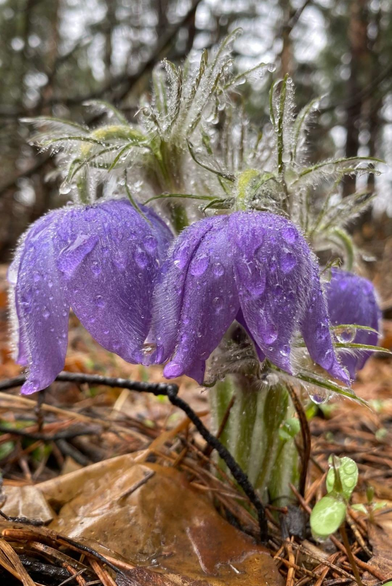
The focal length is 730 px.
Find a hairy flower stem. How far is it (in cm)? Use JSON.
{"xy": [258, 434], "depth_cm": 20.1}
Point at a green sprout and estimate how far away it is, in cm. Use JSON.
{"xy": [335, 498], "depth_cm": 16.1}
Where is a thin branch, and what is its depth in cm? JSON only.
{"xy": [303, 435], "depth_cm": 20.1}
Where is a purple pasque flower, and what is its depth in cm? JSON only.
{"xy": [242, 292], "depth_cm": 16.3}
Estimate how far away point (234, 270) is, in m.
0.165
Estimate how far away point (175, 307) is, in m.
0.169
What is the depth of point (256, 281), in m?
0.163
